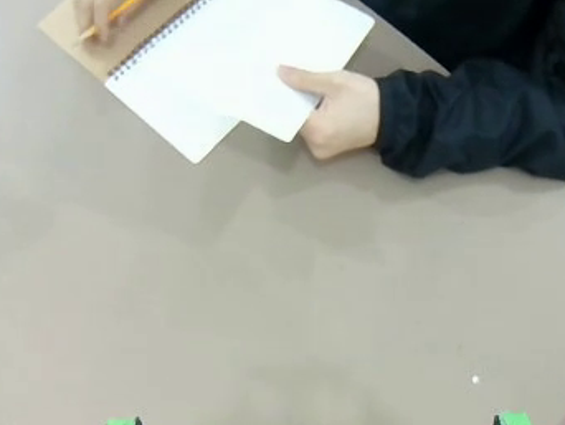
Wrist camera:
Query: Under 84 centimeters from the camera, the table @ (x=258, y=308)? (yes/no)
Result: yes
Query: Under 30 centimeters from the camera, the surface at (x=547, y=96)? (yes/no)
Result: no
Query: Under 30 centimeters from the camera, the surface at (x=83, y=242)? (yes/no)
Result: no
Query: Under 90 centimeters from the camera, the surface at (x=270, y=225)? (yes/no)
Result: yes
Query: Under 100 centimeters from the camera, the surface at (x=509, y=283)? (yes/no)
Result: yes
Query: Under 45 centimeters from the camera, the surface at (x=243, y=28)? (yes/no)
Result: no
